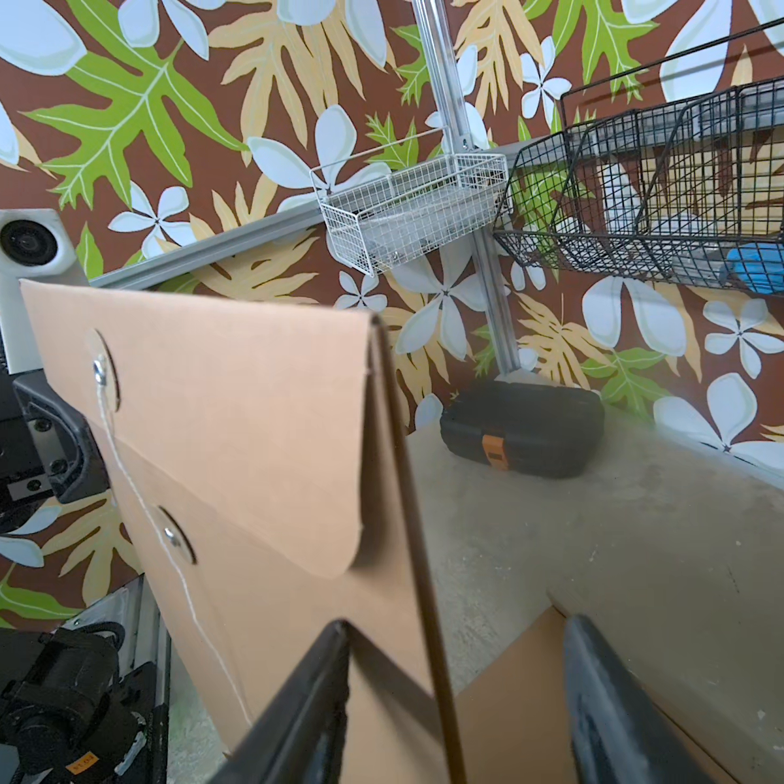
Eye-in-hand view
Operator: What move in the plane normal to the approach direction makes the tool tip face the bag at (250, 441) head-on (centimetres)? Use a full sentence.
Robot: Move 4.4 cm left and 3.7 cm up to align with the bag at (250, 441).
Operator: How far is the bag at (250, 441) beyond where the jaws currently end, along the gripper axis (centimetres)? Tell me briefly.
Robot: Close to 1.6 cm.
